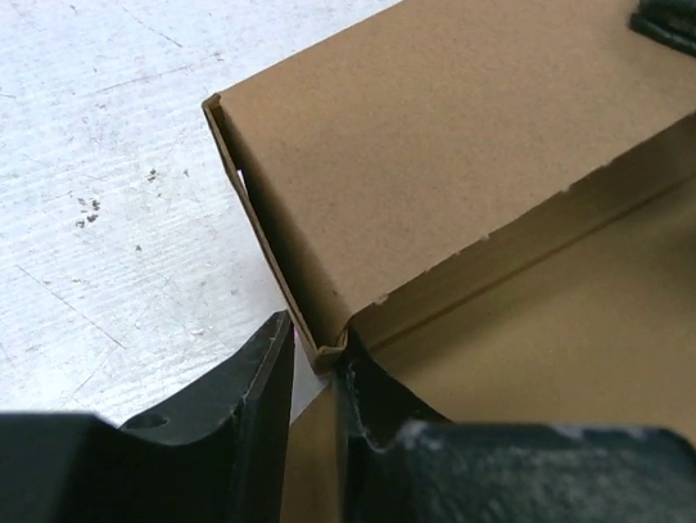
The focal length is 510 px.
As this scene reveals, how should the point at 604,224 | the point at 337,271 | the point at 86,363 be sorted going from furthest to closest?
1. the point at 604,224
2. the point at 86,363
3. the point at 337,271

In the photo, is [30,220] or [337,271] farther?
[30,220]

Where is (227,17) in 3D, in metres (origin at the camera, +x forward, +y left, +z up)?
(0.209, 0.050, 0.102)

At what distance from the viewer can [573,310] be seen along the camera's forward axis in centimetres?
17.6

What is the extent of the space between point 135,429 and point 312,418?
10.1cm

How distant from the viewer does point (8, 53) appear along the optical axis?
19.4 centimetres

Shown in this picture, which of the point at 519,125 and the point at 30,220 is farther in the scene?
the point at 30,220

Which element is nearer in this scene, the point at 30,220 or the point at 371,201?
the point at 371,201

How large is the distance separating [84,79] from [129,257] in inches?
3.07

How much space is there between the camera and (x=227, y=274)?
0.174m

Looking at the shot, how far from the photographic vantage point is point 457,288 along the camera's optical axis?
17.3 centimetres

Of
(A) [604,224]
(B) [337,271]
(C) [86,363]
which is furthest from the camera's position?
(A) [604,224]

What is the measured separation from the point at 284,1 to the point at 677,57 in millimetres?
165

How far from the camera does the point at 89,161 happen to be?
0.599 feet

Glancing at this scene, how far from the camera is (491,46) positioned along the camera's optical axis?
0.354 ft

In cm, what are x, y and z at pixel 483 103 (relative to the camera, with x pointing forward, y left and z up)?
(10.3, -2.7, 3.2)

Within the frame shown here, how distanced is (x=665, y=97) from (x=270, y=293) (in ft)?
0.404

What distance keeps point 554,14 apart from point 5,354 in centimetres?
18.2

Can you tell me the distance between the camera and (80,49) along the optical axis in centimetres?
19.7

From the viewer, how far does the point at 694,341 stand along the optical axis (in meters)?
0.178

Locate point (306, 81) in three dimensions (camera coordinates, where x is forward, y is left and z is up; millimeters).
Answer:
(114, 9, 40)

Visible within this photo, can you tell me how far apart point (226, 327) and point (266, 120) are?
0.265ft

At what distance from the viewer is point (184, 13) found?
0.208 meters
